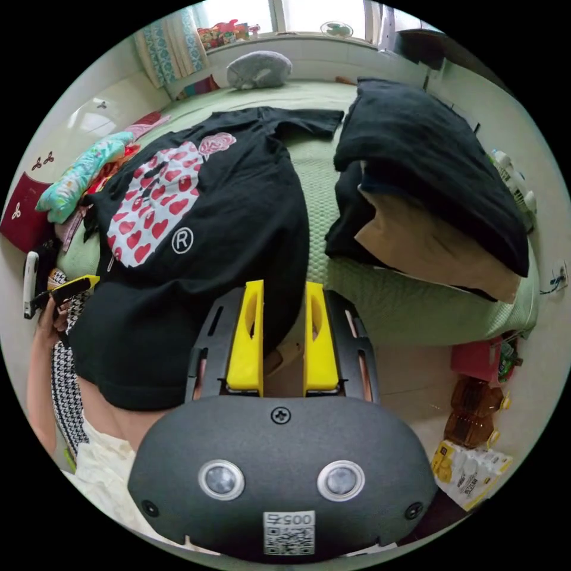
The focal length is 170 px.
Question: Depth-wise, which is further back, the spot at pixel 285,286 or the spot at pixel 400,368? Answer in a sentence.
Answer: I think the spot at pixel 400,368.

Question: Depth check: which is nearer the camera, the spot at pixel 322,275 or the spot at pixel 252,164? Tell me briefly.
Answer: The spot at pixel 322,275.

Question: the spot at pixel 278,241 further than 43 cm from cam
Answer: no

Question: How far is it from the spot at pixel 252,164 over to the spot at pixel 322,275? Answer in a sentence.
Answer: The distance is about 21.6 cm.

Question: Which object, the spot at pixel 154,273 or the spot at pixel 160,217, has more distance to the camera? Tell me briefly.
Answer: Looks like the spot at pixel 160,217.

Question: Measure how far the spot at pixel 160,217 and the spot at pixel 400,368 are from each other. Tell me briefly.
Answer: Straight line: 85.5 cm.

